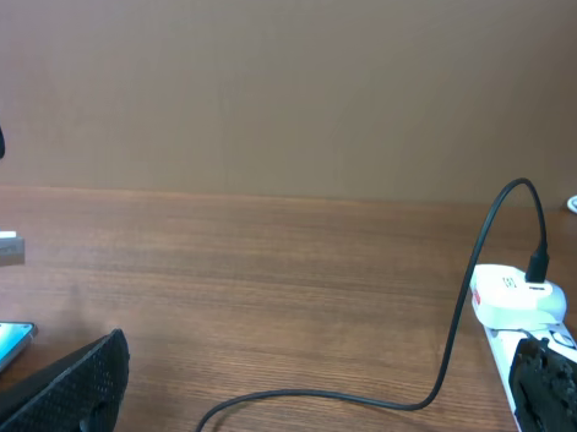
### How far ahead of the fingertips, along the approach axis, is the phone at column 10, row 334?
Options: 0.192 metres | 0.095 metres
0.192 metres

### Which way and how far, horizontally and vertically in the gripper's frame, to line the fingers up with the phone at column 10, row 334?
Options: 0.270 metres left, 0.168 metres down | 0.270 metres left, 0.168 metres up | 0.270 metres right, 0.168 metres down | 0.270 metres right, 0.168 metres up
0.270 metres left, 0.168 metres down

